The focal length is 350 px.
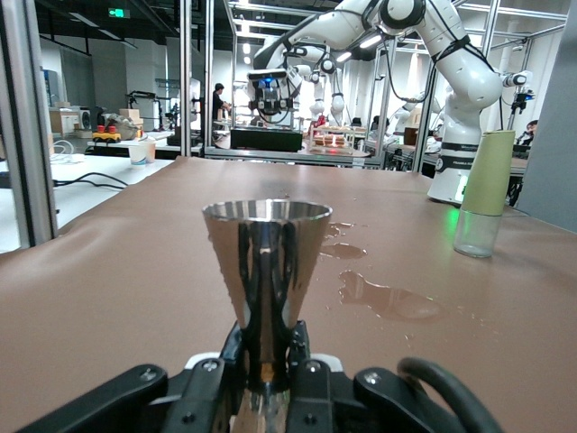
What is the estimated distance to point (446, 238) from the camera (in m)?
0.765

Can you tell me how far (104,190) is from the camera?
0.993 m

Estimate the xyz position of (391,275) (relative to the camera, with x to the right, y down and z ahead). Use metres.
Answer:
(0.161, 0.088, 0.559)

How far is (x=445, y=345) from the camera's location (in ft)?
1.277

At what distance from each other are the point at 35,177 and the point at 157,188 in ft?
1.705

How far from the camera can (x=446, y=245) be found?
717 mm

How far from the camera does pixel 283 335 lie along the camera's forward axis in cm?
12.3

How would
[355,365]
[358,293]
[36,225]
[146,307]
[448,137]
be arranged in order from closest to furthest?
[355,365] → [146,307] → [358,293] → [36,225] → [448,137]

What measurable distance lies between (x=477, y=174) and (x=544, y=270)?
0.208 m

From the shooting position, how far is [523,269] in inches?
24.38

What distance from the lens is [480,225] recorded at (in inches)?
25.65

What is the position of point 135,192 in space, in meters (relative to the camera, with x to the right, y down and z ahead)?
(-0.428, -0.076, 0.957)

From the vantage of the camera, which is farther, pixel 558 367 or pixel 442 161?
pixel 442 161

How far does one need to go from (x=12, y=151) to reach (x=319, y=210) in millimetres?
551

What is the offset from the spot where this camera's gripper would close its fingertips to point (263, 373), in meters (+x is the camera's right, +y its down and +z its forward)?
(0.000, -0.007, -0.038)

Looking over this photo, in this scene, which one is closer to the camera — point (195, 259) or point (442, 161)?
point (195, 259)

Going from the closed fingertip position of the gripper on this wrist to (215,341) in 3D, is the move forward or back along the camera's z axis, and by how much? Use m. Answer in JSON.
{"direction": "forward", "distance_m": 0.201}

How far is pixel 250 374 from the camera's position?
130 mm

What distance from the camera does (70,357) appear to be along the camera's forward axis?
0.324 m

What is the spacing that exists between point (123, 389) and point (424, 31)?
1123 mm

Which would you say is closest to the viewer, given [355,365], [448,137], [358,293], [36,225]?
[355,365]

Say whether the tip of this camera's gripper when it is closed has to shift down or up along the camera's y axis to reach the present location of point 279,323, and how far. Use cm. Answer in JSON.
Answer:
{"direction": "up", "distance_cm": 2.7}

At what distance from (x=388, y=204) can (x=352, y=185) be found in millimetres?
282

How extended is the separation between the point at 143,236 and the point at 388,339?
46.7 centimetres

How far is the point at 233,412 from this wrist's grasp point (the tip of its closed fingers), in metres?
0.039

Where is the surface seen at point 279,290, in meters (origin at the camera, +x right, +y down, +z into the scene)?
(-0.004, 0.022, 0.112)

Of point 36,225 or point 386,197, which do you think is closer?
point 36,225
